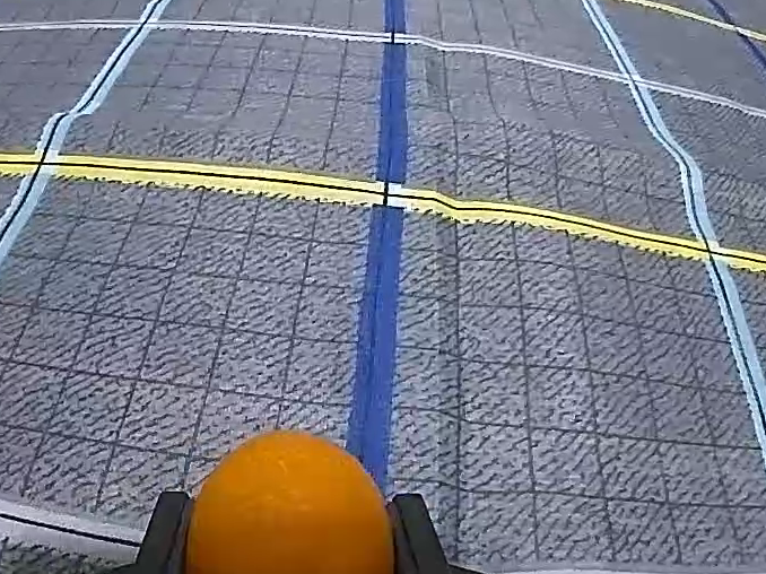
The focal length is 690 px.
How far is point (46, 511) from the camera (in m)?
0.129
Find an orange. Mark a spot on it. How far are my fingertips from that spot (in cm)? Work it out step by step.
Where the fingertips would meet: pixel (291, 526), depth ≈ 12.9 cm
Orange: pixel (289, 536), depth ≈ 9.5 cm
Ahead = object depth − fingertip depth = 9.5 − 12.9 = -3.4 cm
Right of the fingertips ≈ -0.1 cm
Down from the fingertips ≈ -0.8 cm
Total distance = √(ahead² + right² + down²) = √((-3.4)² + (-0.1)² + (-0.8)²) = 3.5 cm
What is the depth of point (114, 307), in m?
0.164
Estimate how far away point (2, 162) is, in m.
0.202
